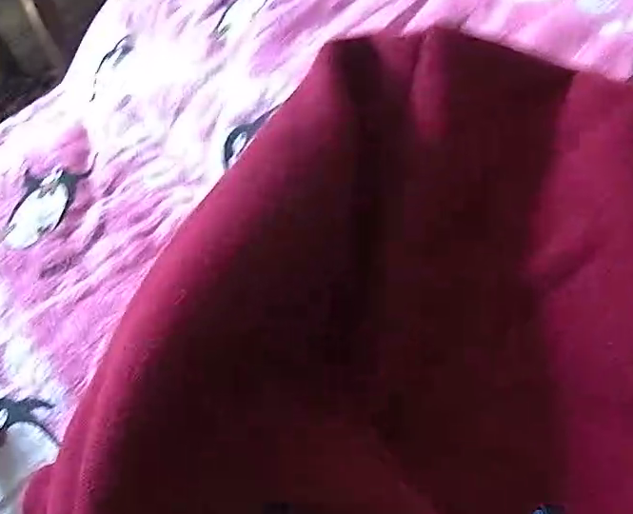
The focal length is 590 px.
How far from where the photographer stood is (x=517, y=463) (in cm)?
10.9

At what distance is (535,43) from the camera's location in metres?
0.170

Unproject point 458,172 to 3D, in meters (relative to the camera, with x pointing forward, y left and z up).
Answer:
(0.133, -0.032, 0.020)

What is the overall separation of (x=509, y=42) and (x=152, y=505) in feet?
0.545

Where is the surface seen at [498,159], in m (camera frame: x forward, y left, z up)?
(0.137, -0.043, 0.025)

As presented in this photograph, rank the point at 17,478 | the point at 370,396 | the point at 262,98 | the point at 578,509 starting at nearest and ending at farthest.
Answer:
the point at 578,509 → the point at 370,396 → the point at 17,478 → the point at 262,98

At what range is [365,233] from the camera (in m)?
0.131

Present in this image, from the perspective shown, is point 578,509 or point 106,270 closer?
point 578,509

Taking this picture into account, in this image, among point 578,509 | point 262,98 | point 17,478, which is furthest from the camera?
point 262,98

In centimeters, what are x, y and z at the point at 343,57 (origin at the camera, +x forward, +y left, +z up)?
(14.3, -0.5, 5.1)

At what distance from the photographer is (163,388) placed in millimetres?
109

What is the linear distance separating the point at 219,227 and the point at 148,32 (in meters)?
0.247

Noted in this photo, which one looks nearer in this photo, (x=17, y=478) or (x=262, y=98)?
(x=17, y=478)

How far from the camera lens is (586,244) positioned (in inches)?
4.71

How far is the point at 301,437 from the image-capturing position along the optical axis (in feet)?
0.378

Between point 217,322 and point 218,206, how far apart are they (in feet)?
0.085

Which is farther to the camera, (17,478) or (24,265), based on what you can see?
(24,265)

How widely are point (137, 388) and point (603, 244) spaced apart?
101mm

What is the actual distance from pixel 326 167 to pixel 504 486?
78mm

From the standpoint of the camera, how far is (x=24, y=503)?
157 mm

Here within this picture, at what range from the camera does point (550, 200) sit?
128mm

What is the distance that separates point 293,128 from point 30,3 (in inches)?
52.78

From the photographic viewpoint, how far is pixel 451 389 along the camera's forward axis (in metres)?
0.119
